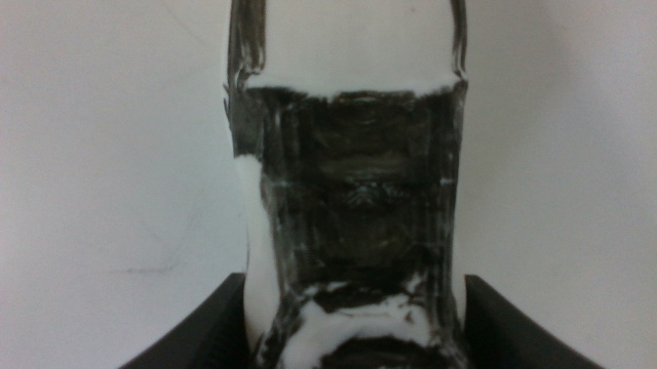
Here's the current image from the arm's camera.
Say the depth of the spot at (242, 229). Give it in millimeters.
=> 133 millimetres.
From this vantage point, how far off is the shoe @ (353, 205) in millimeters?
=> 79 millimetres.
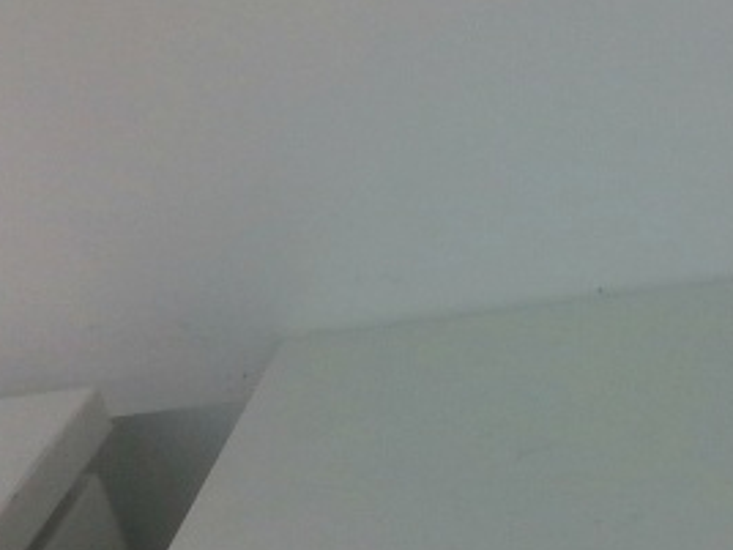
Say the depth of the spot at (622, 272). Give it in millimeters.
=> 644 millimetres.
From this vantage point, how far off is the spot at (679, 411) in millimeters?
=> 520 millimetres.
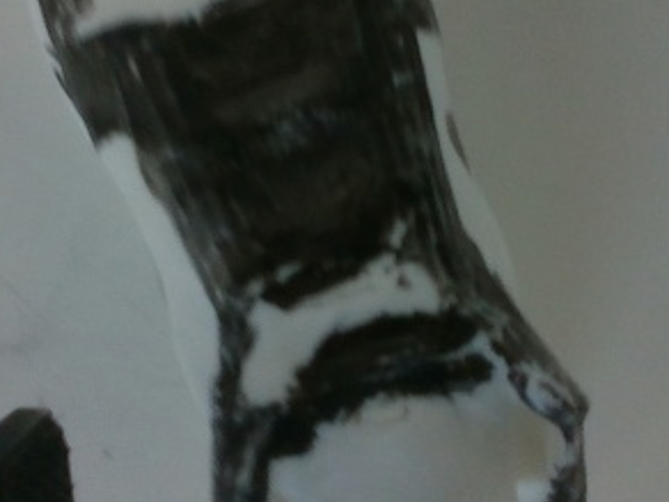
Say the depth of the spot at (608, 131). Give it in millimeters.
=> 183 millimetres.
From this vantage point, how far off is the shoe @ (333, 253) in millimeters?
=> 111 millimetres.
